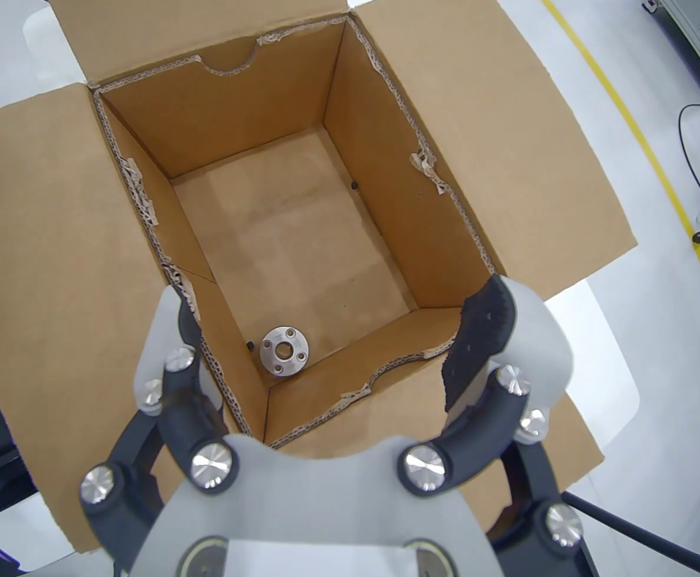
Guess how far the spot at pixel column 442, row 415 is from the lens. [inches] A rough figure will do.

It's 8 inches away.

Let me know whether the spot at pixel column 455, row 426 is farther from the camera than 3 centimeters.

yes

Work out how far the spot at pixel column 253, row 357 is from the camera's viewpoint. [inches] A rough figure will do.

I'd estimate 13 inches.

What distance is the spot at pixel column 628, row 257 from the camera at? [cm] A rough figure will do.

Roughly 140 centimeters.

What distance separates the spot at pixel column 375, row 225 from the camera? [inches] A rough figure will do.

Around 15 inches.

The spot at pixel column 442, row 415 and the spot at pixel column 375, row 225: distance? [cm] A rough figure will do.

roughly 25 centimeters

